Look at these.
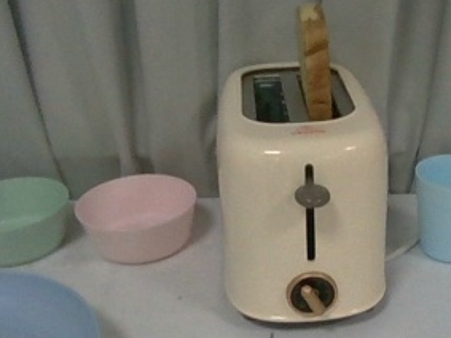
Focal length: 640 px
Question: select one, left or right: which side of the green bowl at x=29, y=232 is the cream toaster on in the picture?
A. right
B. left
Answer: A.

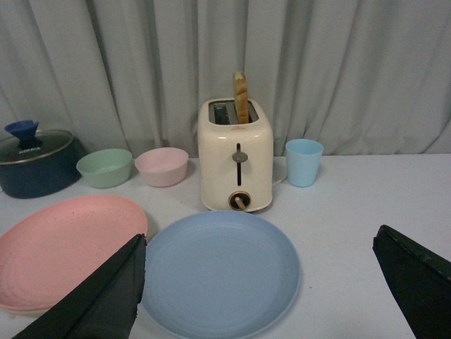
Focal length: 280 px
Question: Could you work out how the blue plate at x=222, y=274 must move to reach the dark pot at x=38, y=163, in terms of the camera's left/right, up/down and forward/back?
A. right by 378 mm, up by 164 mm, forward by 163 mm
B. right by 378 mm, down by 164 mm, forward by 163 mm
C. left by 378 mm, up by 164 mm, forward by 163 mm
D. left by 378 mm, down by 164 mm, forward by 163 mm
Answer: C.

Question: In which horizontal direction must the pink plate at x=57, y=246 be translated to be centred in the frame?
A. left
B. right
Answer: B.

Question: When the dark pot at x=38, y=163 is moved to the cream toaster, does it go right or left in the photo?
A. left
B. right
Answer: B.

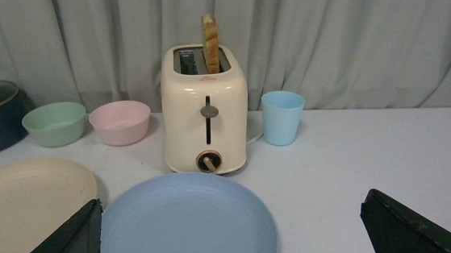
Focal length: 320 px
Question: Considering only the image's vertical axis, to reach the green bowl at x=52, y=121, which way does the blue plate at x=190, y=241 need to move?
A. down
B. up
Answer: B.

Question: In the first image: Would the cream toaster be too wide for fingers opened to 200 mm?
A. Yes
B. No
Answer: B.

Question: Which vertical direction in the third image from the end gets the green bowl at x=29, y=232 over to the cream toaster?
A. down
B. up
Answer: B.

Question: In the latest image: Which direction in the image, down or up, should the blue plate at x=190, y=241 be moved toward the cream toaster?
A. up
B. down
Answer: A.

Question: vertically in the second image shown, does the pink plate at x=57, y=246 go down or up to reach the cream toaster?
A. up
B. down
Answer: A.

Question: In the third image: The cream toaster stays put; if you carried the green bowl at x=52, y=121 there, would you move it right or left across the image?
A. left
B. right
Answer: B.

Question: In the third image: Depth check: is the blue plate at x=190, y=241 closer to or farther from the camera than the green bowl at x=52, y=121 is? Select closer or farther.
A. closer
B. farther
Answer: A.

